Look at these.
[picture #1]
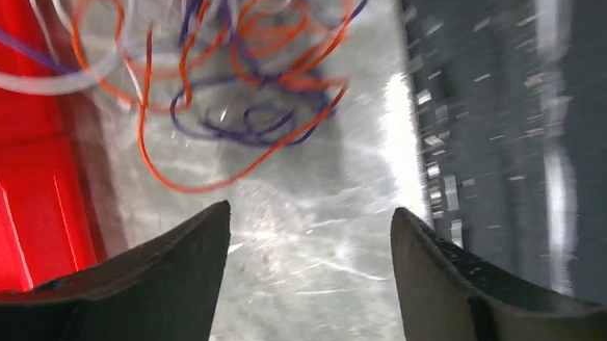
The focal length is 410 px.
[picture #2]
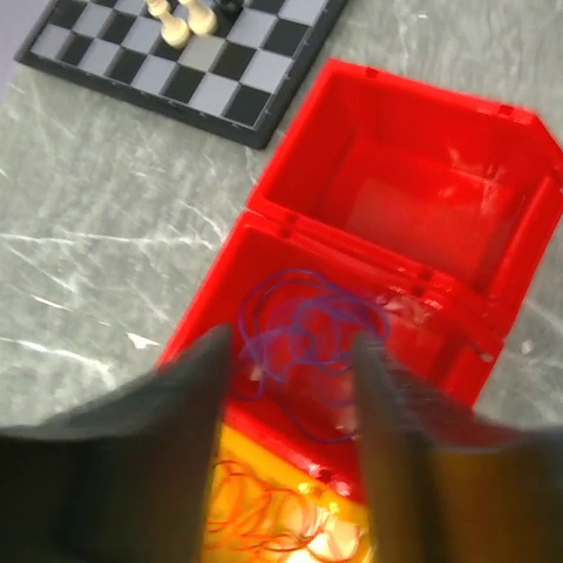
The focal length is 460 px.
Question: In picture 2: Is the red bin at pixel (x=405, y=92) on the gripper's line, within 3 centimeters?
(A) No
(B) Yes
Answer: A

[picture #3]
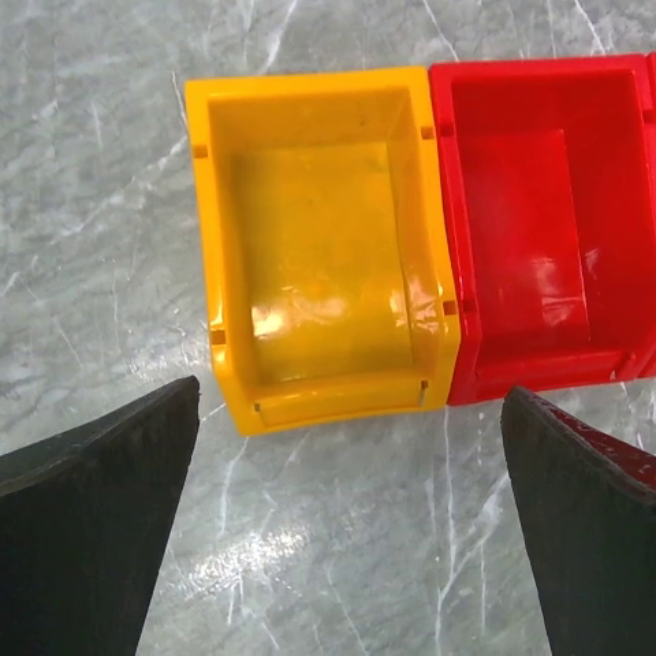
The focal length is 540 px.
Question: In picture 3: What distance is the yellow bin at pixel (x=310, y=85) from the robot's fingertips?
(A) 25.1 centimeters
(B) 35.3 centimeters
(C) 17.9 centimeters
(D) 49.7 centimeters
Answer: C

